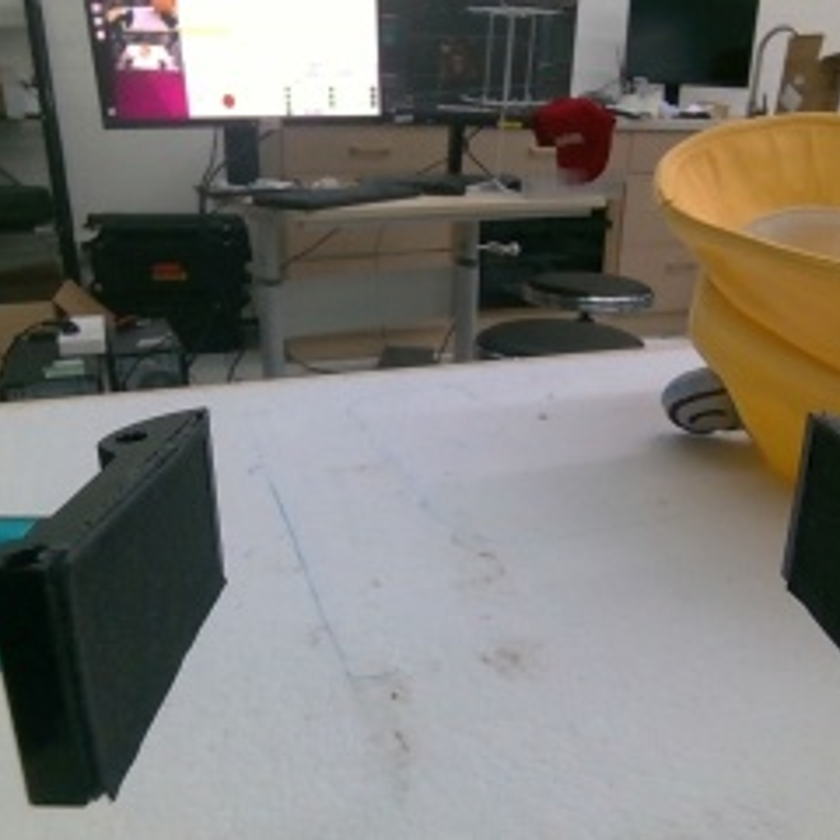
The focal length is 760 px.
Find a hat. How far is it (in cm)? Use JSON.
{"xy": [572, 120], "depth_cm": 171.4}
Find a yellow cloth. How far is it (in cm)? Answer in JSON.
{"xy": [824, 337], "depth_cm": 25.1}
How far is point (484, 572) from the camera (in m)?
0.25
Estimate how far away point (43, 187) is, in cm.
260.8
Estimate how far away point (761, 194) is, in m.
0.34
